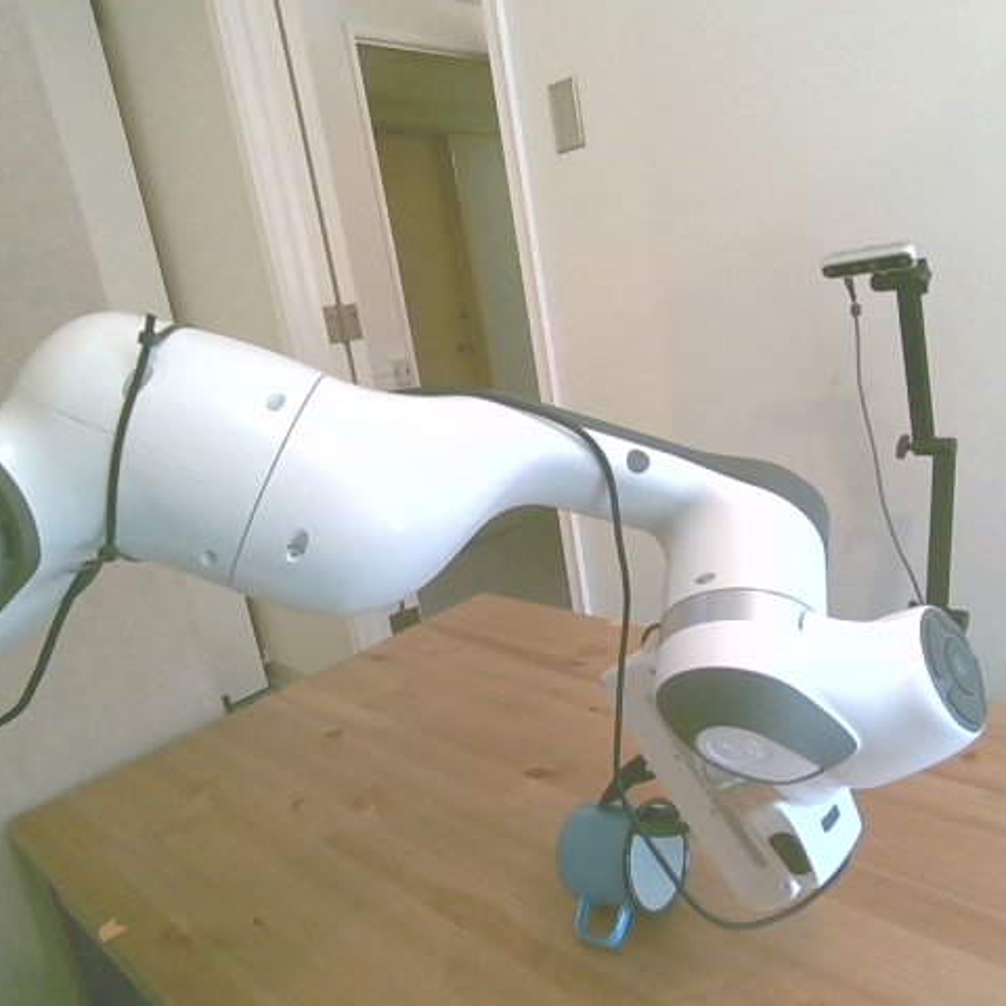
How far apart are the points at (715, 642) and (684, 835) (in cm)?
26.2
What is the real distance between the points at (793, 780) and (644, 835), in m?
0.237
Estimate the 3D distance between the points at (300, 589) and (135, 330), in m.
0.126
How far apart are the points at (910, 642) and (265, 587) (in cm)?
31.4
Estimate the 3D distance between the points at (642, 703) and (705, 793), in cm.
7.5
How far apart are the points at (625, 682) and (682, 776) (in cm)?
7.6
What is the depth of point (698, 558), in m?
0.464
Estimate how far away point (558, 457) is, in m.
0.447
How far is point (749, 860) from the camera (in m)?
0.570
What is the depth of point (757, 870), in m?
0.567
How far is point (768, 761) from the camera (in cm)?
43.5
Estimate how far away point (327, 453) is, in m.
0.347
